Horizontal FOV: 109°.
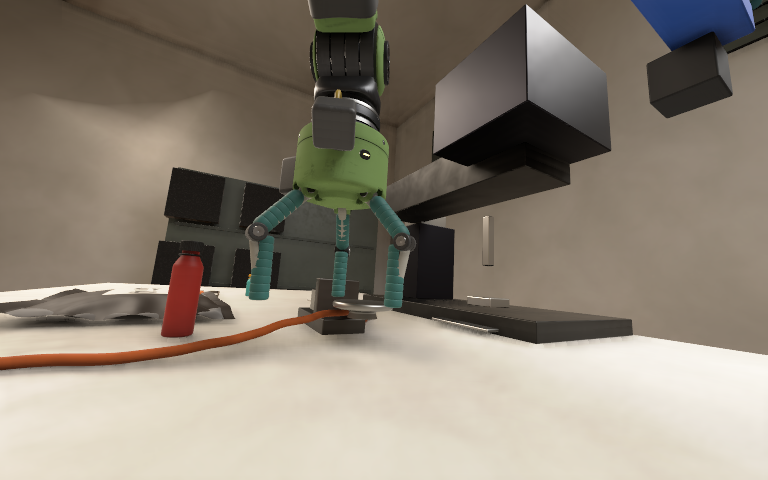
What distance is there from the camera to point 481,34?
191.1 centimetres

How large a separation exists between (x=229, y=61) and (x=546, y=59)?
2749 mm

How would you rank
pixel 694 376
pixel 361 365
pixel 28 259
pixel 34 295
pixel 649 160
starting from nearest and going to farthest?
pixel 361 365 < pixel 694 376 < pixel 34 295 < pixel 649 160 < pixel 28 259

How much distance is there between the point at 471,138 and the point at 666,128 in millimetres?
1255

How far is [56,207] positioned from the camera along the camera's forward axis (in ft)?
5.714

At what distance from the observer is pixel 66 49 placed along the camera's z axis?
1.839m

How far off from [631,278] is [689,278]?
16.7 cm

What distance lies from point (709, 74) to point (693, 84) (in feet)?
0.037

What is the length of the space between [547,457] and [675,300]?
1.378 metres

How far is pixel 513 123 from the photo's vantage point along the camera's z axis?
38.5 centimetres

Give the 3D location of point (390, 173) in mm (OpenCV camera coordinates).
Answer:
(72, -732, 3029)

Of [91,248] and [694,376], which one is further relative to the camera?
[91,248]

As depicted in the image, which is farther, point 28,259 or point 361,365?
point 28,259

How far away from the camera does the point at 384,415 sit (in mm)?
146

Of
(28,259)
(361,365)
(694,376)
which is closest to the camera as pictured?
(361,365)

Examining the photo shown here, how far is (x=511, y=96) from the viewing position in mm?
359

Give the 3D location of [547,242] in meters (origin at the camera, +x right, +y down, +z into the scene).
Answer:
(0.878, 0.013, 1.476)

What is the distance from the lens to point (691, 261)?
3.308 feet

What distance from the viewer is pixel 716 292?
3.109 ft

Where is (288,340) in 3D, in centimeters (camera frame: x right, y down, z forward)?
(-10.5, 11.1, 30.3)

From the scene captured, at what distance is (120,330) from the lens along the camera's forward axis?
30.1cm

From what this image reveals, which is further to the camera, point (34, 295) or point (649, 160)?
point (649, 160)

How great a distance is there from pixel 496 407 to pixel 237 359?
0.646ft
